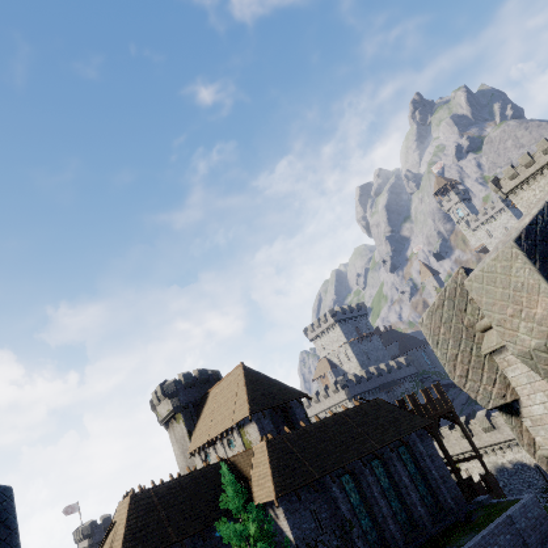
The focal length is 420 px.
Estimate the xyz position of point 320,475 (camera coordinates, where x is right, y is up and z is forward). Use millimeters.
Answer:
(2688, -12818, 27660)

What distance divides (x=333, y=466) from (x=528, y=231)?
87.1 ft

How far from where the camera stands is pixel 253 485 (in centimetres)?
2804

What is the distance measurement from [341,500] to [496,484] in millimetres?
18429

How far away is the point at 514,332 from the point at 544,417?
1919mm

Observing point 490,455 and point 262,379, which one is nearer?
point 262,379

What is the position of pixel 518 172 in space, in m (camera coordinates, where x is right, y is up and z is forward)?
(34.19, 14.60, 64.66)

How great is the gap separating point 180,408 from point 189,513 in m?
24.9

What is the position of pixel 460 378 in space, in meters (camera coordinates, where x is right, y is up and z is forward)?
(3.20, -1.83, 7.92)

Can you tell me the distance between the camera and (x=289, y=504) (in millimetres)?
26035

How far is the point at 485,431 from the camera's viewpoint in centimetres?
5277

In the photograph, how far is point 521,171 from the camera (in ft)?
211

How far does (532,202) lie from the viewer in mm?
64224

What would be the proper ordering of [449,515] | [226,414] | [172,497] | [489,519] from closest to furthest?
[172,497] < [489,519] < [449,515] < [226,414]

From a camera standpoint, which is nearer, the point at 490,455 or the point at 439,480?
the point at 439,480

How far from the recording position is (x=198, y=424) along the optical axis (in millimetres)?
48704

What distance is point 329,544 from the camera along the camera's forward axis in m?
26.0

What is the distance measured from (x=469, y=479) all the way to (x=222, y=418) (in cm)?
2309

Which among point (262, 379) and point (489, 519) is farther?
point (262, 379)

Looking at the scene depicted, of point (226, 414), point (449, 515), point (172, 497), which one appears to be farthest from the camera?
point (226, 414)

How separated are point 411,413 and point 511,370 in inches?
1210

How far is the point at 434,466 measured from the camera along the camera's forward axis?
33.7 metres

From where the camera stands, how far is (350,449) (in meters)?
30.4
